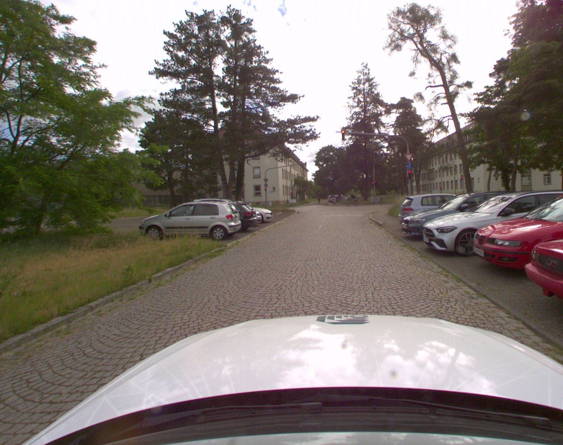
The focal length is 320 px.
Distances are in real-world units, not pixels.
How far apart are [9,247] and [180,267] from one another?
20.2ft

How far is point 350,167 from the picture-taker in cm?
5473

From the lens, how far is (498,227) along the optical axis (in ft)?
18.0

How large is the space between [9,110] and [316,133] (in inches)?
904

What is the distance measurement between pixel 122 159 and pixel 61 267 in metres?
4.95

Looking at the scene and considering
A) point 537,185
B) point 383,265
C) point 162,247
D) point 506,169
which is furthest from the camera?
point 537,185

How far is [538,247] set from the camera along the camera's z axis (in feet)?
11.9

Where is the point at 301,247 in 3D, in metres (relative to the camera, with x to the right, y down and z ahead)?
(0.69, 0.74, 9.77)

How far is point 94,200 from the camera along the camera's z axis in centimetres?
1187

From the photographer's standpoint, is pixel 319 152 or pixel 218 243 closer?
pixel 218 243

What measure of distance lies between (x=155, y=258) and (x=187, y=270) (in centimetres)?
105

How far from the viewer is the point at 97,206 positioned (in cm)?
1140

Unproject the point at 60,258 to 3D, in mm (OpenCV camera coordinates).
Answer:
(-5882, 905, 10013)

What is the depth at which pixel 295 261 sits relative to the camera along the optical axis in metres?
7.68

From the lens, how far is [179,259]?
8.63 meters

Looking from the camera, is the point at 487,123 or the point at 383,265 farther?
the point at 487,123

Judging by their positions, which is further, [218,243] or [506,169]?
[506,169]

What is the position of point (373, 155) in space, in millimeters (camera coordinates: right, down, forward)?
(14925, -10661, 48590)

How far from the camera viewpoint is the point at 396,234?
11.5 meters

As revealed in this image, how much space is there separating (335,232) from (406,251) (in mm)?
4720

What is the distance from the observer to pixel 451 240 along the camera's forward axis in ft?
23.1

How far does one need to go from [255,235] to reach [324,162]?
57.8 meters

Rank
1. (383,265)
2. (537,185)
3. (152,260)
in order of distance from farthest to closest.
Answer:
(537,185), (152,260), (383,265)
